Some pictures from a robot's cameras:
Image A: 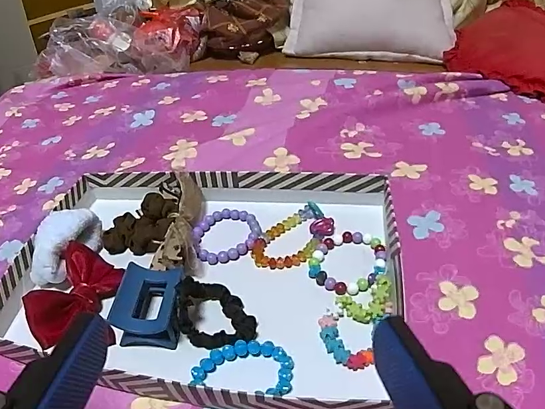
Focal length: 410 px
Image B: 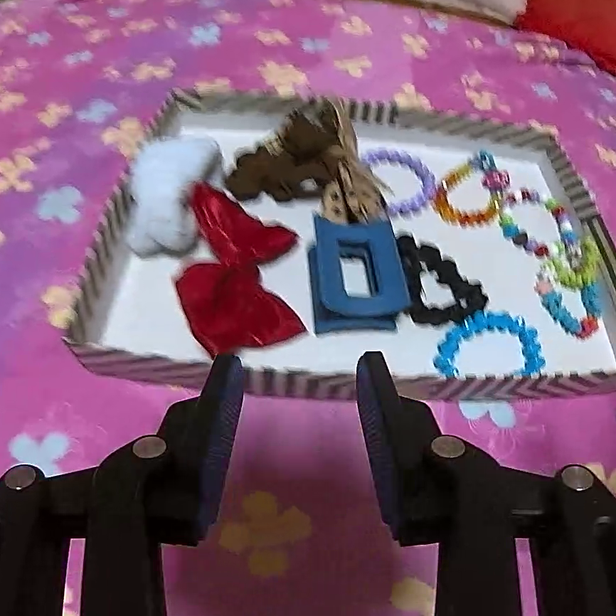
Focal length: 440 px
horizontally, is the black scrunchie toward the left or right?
Right.
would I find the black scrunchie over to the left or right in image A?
Left.
